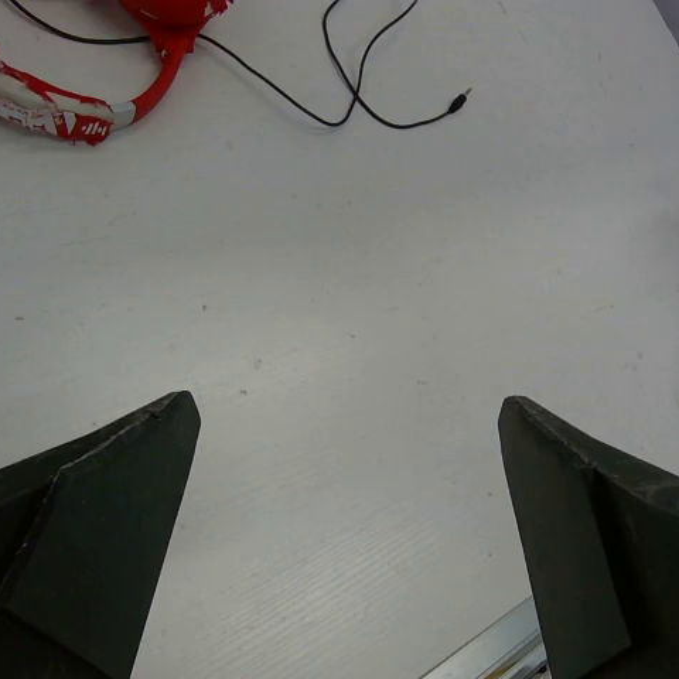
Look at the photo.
Is the plug at pixel 459,99 right or left of the gripper's fingertips from this viewpoint? -> Right
The headband at pixel 23,102 doesn't move. Which way, right or left, does the plug at pixel 459,99 need to travel in the image to reach it? -> Left
From the camera's viewpoint, does the plug at pixel 459,99 sit closer or farther than the headband at pixel 23,102? -> Farther
